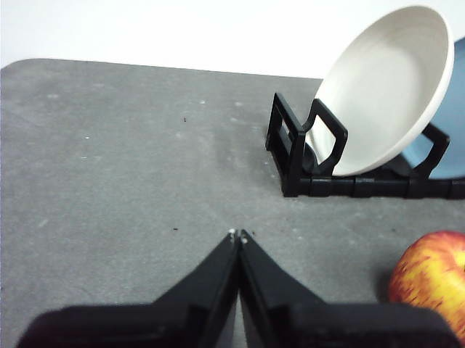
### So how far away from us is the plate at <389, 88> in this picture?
14.9 inches

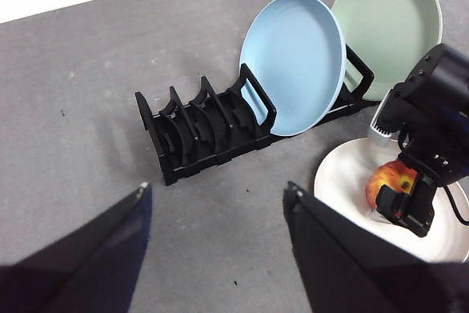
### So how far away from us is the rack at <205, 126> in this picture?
22.1 inches

